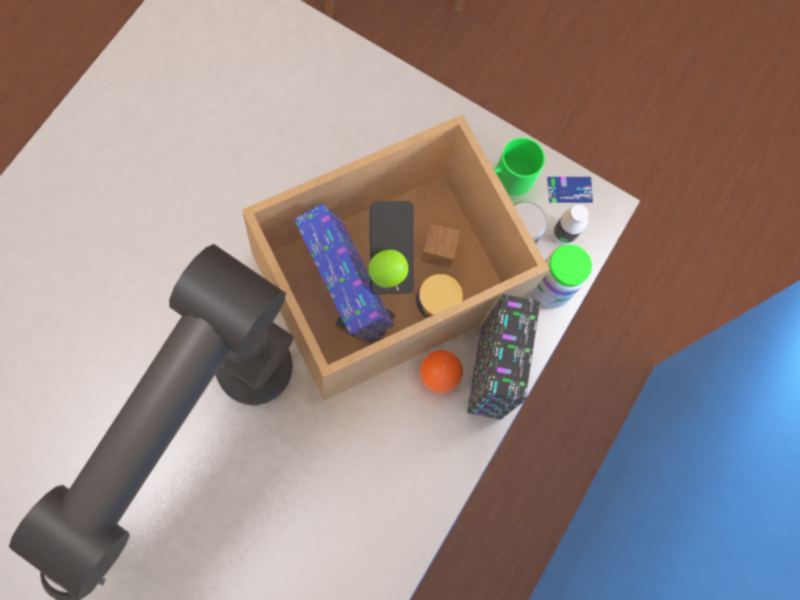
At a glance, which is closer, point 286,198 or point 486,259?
point 286,198

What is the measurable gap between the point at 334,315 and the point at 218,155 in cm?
37.6

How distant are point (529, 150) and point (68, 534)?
103.6 centimetres

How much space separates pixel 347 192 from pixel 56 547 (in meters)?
0.74

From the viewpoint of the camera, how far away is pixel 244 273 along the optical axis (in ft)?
3.85

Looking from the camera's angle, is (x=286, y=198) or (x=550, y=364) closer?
(x=286, y=198)

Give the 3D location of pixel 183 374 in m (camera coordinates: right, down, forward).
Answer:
(-0.271, 0.093, 1.169)

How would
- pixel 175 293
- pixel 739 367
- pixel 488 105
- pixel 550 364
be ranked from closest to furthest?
pixel 175 293
pixel 739 367
pixel 550 364
pixel 488 105

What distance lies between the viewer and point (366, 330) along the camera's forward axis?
1.53 m

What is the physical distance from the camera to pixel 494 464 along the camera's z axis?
2386mm

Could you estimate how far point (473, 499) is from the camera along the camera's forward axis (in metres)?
2.36

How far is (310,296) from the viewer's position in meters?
1.68

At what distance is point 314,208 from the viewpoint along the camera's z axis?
1521 millimetres

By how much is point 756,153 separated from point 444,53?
942 millimetres

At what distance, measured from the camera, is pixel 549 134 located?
2.65m

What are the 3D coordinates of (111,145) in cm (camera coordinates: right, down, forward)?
(-53.3, -28.6, 172.7)

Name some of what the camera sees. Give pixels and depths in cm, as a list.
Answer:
- box (504,357): 146.1 cm

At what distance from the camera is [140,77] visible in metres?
1.77
